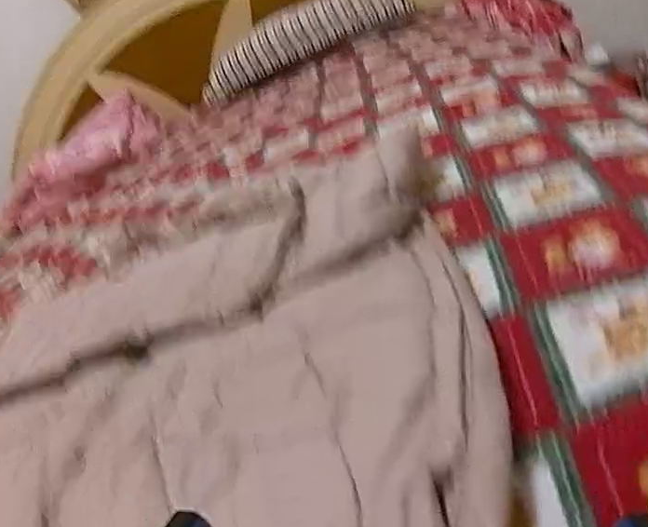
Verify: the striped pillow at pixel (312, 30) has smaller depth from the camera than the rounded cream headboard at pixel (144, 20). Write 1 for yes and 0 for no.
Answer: 1
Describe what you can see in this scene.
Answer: A bed with a patterned, checked cover stands against a curved wooden headboard. A striped pillow and a bunched pink cloth lie near the headboard. A pale piece of fabric, which looks like a garment or a folded blanket, is spread across the near part of the bed.
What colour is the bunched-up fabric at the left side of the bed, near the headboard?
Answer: Pink
